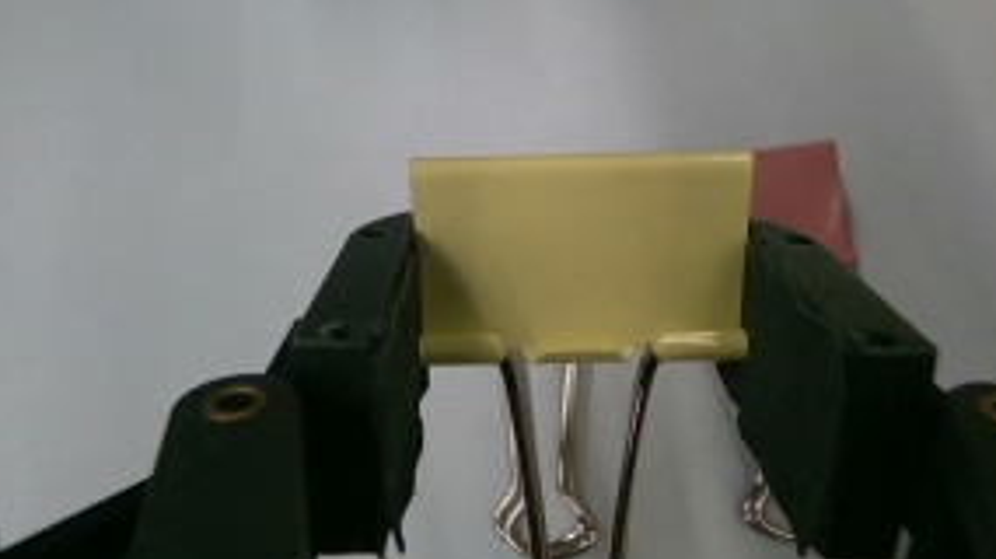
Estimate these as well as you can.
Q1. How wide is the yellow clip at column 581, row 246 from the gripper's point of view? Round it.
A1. 2 centimeters

